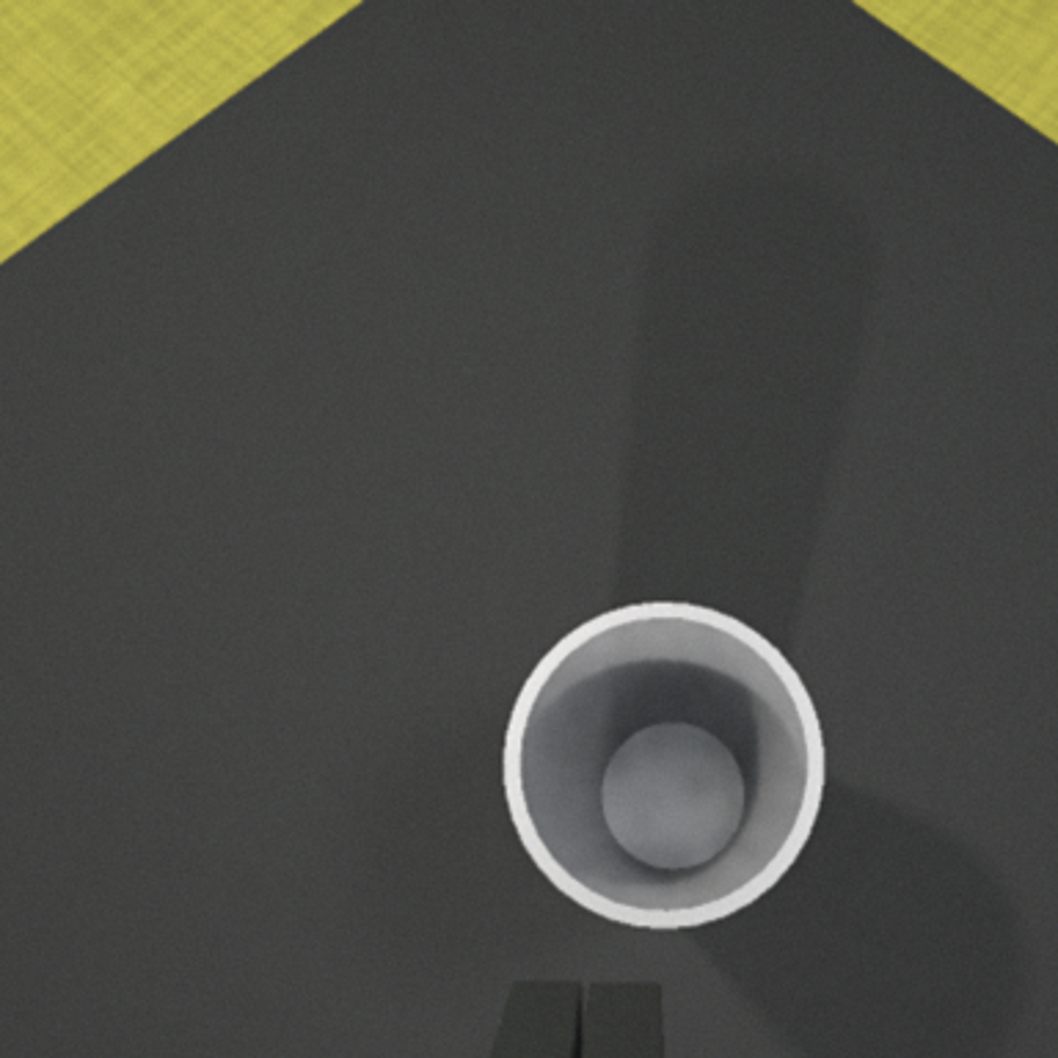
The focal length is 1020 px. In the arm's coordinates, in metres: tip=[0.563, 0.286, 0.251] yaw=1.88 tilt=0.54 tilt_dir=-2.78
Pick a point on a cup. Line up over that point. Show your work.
Cup: pixel (665, 764)
Spot straight below the gripper: (647, 951)
Gap right in the picture ≈ 0.005 m
Gap up in the picture ≈ 0.050 m
Picture right, in the arm's axes = (cos(yaw), sin(yaw)) = (cos(1.88), sin(1.88)) = (-0.304, 0.953)
Picture up, in the arm's axes = (-sin(yaw), cos(yaw)) = (-0.953, -0.304)
Move = gap right × picture right + gap up × picture up = 0.005 × (-0.304, 0.953) + 0.050 × (-0.953, -0.304) = (-0.049, -0.010) m
Target = tip + move = (0.563, 0.286) + (-0.049, -0.010) = (0.514, 0.276) m
Distance to move = √((-0.049)² + (-0.010)²) = 0.050 m
Lined up before moving (within 0.02 m)? 0.050 ≥ 0.02, so no
